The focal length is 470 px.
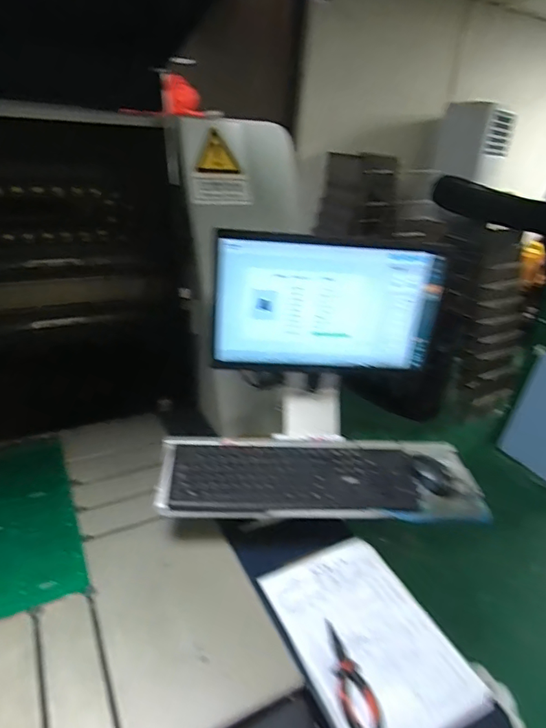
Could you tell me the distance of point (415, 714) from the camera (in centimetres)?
61.7

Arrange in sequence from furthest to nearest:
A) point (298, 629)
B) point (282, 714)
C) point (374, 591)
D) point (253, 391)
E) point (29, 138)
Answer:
point (29, 138) > point (253, 391) > point (374, 591) > point (298, 629) > point (282, 714)

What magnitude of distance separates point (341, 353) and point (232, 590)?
0.471 meters

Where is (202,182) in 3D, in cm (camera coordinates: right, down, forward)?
(-17.0, -43.4, 112.2)

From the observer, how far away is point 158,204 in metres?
1.287

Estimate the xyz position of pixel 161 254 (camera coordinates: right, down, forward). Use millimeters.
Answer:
(-327, -321, 1372)

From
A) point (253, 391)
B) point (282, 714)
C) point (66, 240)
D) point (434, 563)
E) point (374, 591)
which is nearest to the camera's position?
point (282, 714)

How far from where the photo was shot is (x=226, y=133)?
1140 mm

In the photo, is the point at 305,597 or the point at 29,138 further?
the point at 29,138

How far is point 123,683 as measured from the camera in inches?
24.83

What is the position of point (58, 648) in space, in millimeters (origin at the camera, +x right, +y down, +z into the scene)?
(-304, 404, 665)

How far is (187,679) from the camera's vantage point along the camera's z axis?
635mm

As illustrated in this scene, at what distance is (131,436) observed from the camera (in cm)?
107.7

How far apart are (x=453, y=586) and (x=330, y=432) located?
132.6cm

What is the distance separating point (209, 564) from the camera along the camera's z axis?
80.1 cm

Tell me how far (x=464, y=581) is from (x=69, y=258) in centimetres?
186.6

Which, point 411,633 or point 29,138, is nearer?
point 411,633

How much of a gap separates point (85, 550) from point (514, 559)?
168.3 cm

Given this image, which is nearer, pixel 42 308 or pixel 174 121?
pixel 174 121

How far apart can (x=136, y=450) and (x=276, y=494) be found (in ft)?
1.236

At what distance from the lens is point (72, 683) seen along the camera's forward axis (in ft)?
2.057

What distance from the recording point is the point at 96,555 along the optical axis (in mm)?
806

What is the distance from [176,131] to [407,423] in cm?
204.5
